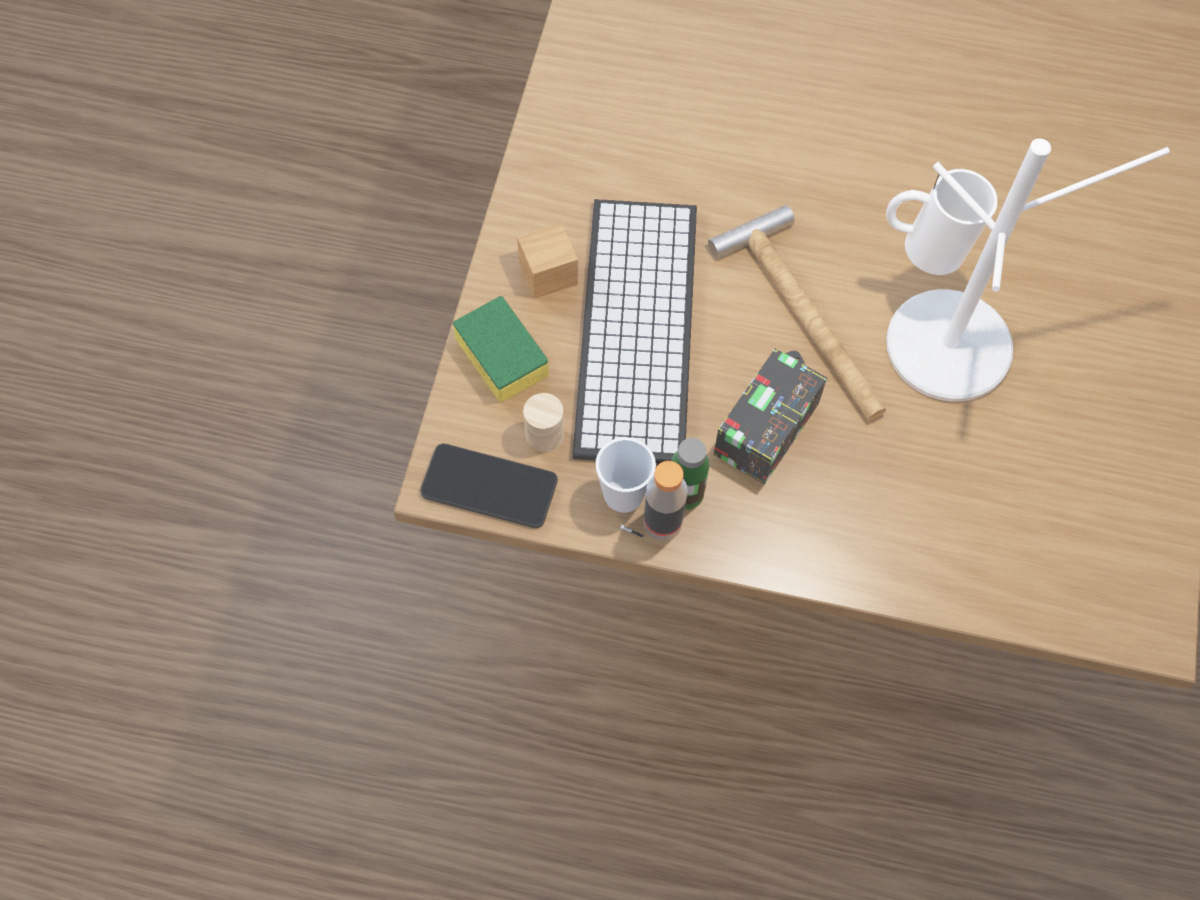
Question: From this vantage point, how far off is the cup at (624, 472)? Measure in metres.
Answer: 1.65 m

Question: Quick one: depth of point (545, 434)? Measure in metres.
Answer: 1.63 m

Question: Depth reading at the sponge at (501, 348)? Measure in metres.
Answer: 1.69 m

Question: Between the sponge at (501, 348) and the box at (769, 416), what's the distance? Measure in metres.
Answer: 0.32 m

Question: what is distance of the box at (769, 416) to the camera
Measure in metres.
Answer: 1.62 m

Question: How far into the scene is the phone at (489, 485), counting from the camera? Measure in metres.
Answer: 1.65 m

